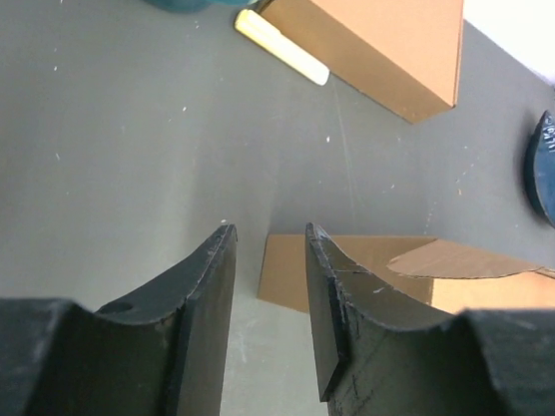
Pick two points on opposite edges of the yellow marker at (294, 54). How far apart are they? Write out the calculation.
Actual size ~ 11.9 cm
Edge pixels: (237, 15), (328, 77)
Size in pixels = sqrt((328 - 237)**2 + (77 - 15)**2) = 110 px
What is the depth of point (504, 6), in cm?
64.5
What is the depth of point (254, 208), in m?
0.373
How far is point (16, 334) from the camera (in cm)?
3.3
